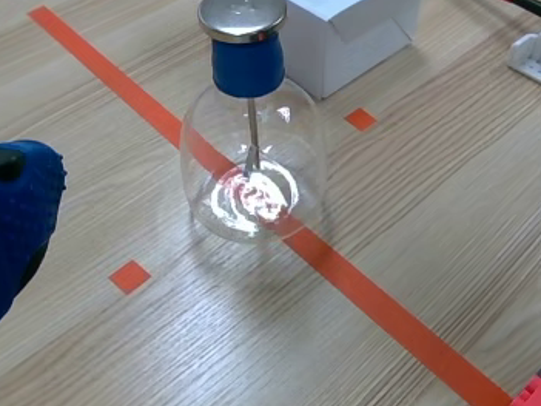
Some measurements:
**Question:** Roughly how far is the flask near (252, 158) from the spot at pixel (224, 94) in the actual scene? Measure in inches.
**Answer:** 1.6

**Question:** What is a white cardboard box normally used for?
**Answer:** It is normally used to store or carry things.

**Question:** How far does the spot at pixel (191, 249) lie from the point of view of this shot? Measure in inches.
**Answer:** 15.9

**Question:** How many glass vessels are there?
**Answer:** Just one.

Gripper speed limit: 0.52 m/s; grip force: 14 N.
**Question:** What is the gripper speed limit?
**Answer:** 0.52 m/s

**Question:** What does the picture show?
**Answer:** A clear glass vessel with a blue neck band and a shiny metal top stands on a wood-grain table marked with orange-red tape, with a white box behind it.

**Question:** Which sits in front relative to the camera, the spot at pixel (224, 94) or the spot at pixel (56, 243)?
**Answer:** spot at pixel (224, 94)

**Question:** The spot at pixel (99, 23) is how far from the camera? Measure in inches.
**Answer:** 22.4

